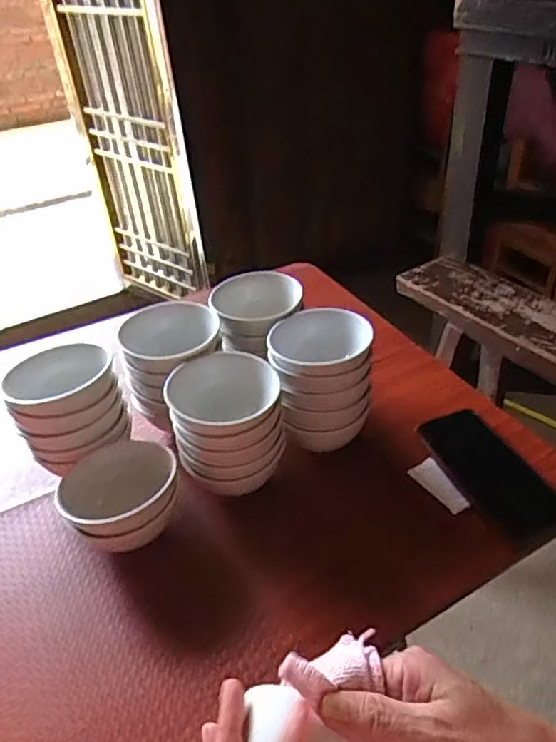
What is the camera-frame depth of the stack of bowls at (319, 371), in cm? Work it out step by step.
Edges: (319, 307), (319, 452)
Actual span across the view ~ 14.6 cm
Apparent span = 452 - 307 = 145 px
Focal length ~ 560 px
Depth = focal length * actual span / apparent span = 560 * 14.6 / 145 = 56.4 cm
